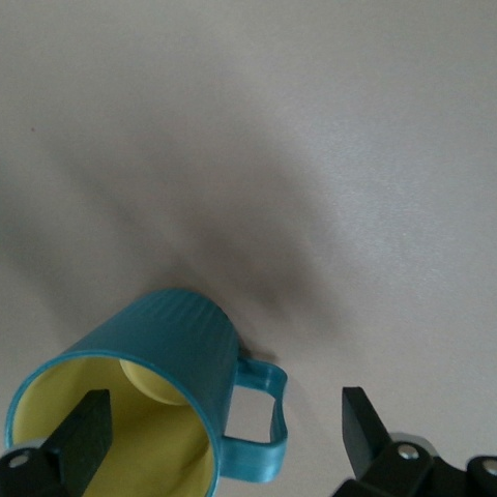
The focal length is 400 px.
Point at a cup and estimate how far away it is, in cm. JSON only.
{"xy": [166, 359], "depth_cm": 15.5}
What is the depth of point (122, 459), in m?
0.187
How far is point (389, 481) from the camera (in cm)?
9.3
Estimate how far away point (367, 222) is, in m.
0.215
